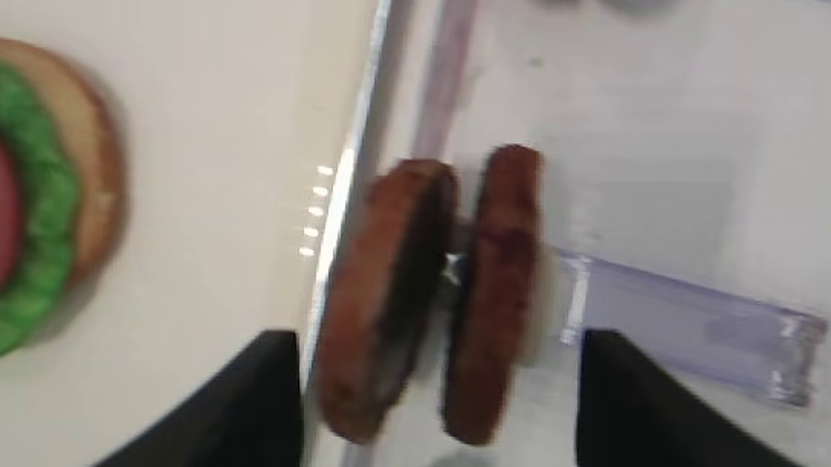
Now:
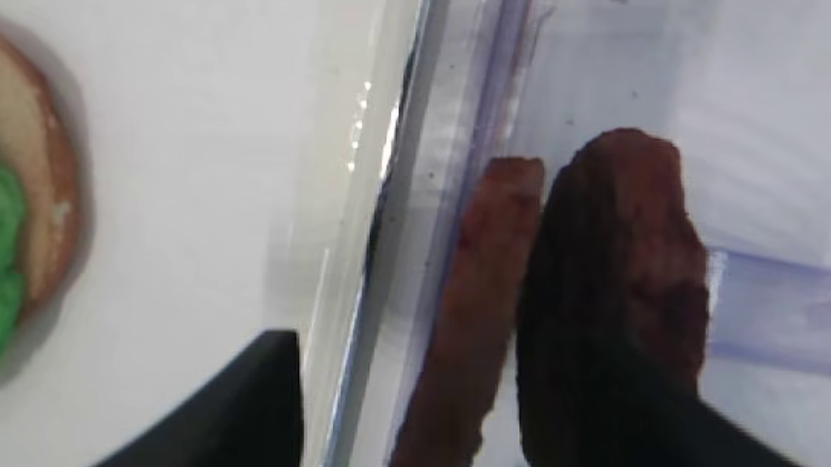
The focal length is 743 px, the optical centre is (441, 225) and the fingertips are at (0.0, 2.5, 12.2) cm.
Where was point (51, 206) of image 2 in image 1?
[98, 194]
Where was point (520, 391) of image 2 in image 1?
[449, 359]
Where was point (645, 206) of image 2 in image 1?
[502, 182]
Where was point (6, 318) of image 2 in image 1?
[60, 276]
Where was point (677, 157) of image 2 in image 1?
[536, 159]
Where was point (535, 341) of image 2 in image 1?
[466, 323]
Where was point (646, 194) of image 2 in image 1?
[505, 175]
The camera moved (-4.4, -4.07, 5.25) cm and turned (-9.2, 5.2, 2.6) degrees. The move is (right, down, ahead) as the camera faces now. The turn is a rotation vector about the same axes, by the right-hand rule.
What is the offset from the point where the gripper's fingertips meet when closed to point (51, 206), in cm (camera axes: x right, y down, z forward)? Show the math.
Same point in image 1: (98, 194)
Lens distortion: small
Without the rotation = (98, 194) rotated by (9.2, -5.2, -2.6) degrees = (1, 87)
Shift in y = 87 - 206 = -119 px
Pixels from centre = 87 - 225 = -138 px
Depth = (focal length · move down - pixels from centre · move ahead) / shift = (743 · (-4.07) - (-138) · 5.25) / (-119) = (-3024.01 - (-724.5)) / (-119) = -2299.51 / (-119) = 19.3 cm
Right of the camera = (x - centre x) · depth / focal length = (51 - 441) · 19.3 / 743 = -10.1 cm
Down from the camera = (y - centre y) · depth / focal length = (206 - 225) · 19.3 / 743 = -0.5 cm
Offset = (right, down, depth) - fingertips = (-10.1, -0.5, 19.3) - (0.0, 2.5, 12.2) = (-10.1, -3.0, 7.1) cm
If I closed now, would that point be between the fingertips? no
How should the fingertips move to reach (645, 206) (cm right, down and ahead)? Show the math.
Same point in image 1: (502, 182)
Lens distortion: small
Without the rotation = (502, 182) rotated by (9.2, -5.2, -2.6) degrees = (430, 59)
Shift in x = 430 - 645 = -215 px
Pixels from centre = 430 - 441 = -11 px
Depth = (focal length · move right - pixels from centre · move ahead) / shift = (743 · (-4.4) - (-11) · 5.25) / (-215) = (-3269.2 - (-57.75)) / (-215) = -3211.45 / (-215) = 14.9 cm
Right of the camera = (x - centre x) · depth / focal length = (645 - 441) · 14.9 / 743 = 4.1 cm
Down from the camera = (y - centre y) · depth / focal length = (206 - 225) · 14.9 / 743 = -0.4 cm
Offset = (right, down, depth) - fingertips = (4.1, -0.4, 14.9) - (0.0, 2.5, 12.2) = (4.1, -2.9, 2.7) cm
If I closed now, would that point be between the fingertips? no
